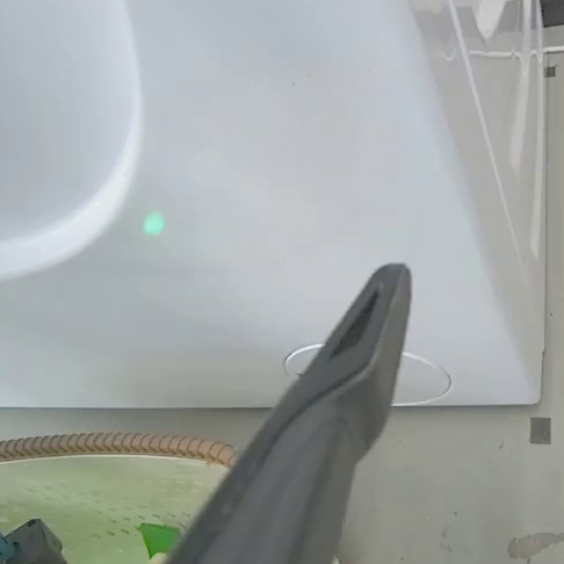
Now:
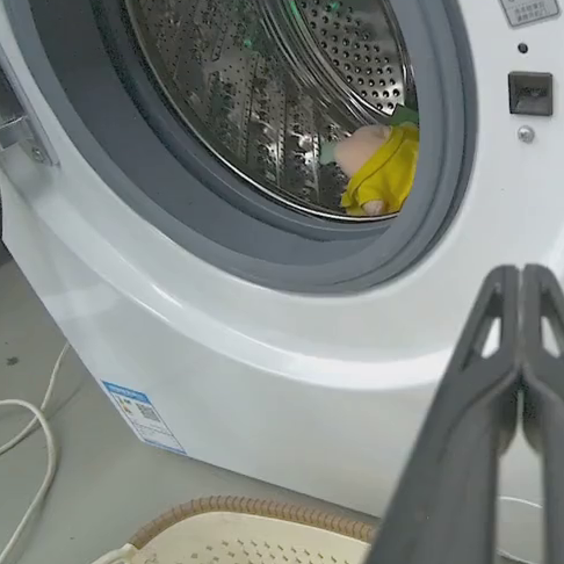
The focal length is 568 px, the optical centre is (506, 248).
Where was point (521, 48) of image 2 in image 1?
out of view
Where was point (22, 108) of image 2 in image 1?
out of view
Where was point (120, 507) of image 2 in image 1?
out of view
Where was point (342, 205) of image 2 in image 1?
out of view
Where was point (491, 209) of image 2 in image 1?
out of view
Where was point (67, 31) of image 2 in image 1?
out of view
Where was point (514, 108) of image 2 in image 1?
out of view
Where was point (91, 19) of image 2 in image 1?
out of view
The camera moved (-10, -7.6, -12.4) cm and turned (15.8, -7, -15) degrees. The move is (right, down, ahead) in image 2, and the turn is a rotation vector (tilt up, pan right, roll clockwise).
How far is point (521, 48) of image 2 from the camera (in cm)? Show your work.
Same point in image 1: out of view, so can't triangulate
Depth ≈ 27.0 cm
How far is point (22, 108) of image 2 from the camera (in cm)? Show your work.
Same point in image 1: out of view, so can't triangulate
Depth ≈ 41.9 cm
